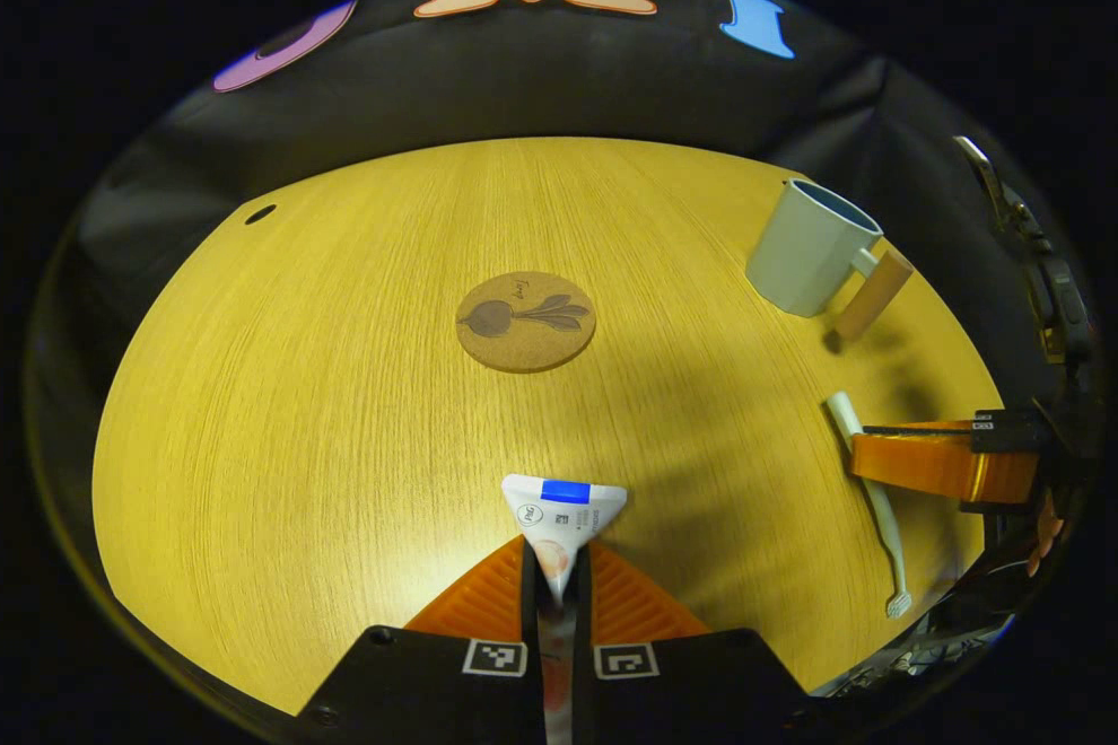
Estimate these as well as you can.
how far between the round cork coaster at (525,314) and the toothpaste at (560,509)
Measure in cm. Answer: Approximately 13.2 cm.
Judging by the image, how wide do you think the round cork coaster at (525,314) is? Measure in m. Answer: Something like 0.083 m.
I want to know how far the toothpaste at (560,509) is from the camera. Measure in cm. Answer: Approximately 13.3 cm.
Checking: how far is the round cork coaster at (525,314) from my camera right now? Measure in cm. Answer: It's about 20.9 cm away.
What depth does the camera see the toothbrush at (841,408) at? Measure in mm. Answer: It's 172 mm away.
